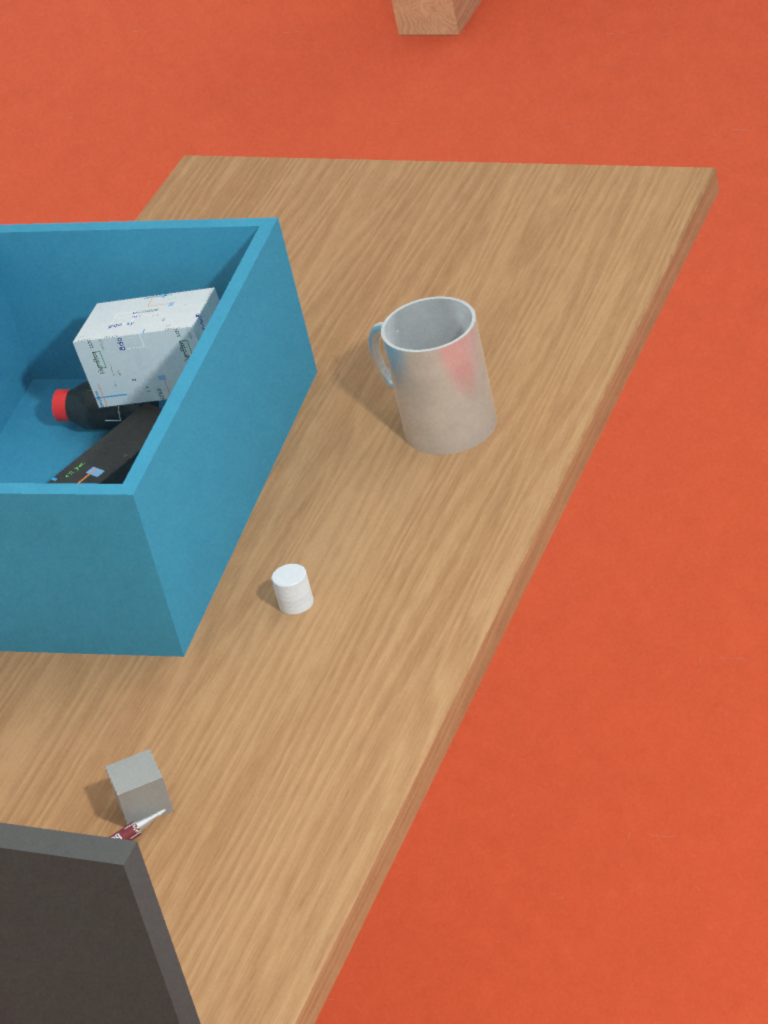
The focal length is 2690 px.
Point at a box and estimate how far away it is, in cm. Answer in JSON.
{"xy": [142, 344], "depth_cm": 238.5}
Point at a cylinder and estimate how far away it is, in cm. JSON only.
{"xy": [292, 589], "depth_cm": 220.9}
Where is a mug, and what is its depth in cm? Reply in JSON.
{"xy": [436, 374], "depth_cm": 231.0}
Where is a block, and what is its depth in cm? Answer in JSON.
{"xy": [139, 787], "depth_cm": 203.9}
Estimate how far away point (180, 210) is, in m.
2.79
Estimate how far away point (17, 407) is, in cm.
255.1
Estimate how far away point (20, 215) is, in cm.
439.6
